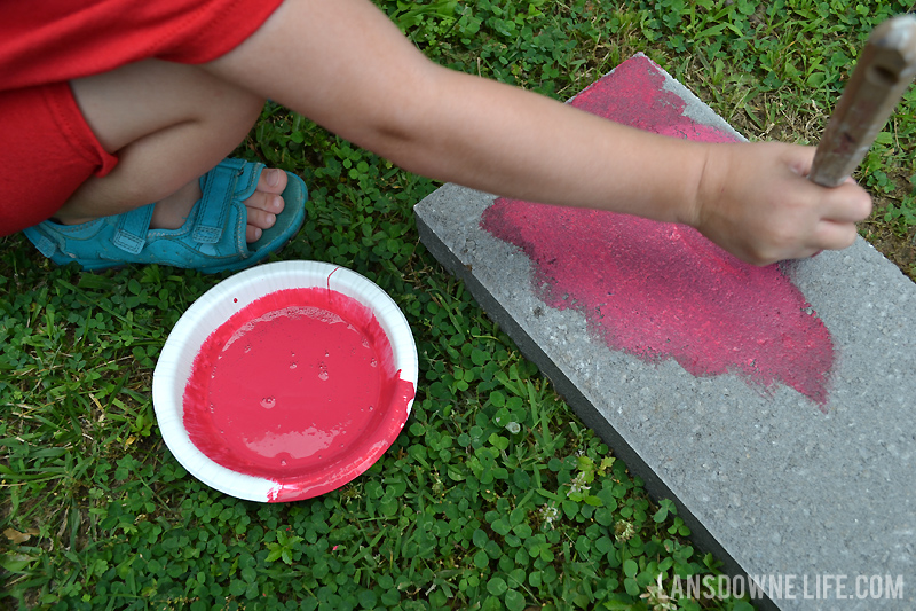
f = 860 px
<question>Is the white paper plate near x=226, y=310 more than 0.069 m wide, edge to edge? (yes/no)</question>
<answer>Yes</answer>
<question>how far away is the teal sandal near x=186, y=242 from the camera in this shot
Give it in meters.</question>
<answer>The estimated depth of the teal sandal near x=186, y=242 from the camera is 0.518 m.</answer>
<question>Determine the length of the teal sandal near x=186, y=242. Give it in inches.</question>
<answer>Judging from the image, the teal sandal near x=186, y=242 is about 6.3 in long.</answer>
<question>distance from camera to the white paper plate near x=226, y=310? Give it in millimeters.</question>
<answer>In this image, the depth of the white paper plate near x=226, y=310 is roughly 509 mm.</answer>
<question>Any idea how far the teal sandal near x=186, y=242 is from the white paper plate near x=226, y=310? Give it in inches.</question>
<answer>A string stretched from the teal sandal near x=186, y=242 to the white paper plate near x=226, y=310 would measure 1.9 in.</answer>
